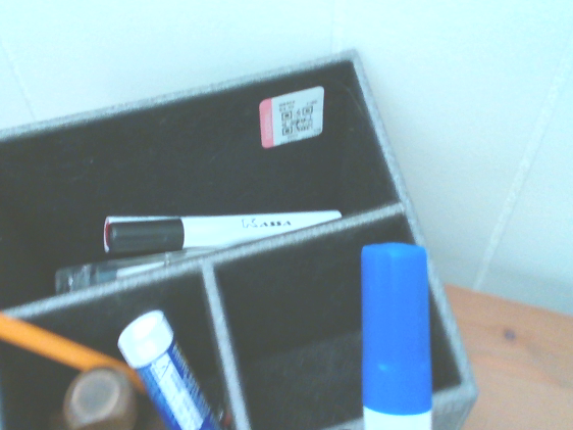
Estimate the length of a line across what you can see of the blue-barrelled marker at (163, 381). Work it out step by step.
Real size ≈ 2.1 cm
Opposite edges: (147, 390), (189, 368)
Size in the image = √((189 − 147)² + (390 − 368)²) = 47 px
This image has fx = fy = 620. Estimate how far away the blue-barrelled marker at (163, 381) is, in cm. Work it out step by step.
Depth = focal length × real size ÷ size in the image = 620 × 2.1 ÷ 47 = 27.7 cm
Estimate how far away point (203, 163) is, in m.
0.322
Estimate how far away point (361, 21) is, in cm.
29.9
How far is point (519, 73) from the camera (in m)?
0.295
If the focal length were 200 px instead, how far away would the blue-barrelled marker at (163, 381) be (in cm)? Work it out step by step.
Depth = focal length × real size ÷ size in the image = 200 × 2.1 ÷ 47 = 8.9 cm
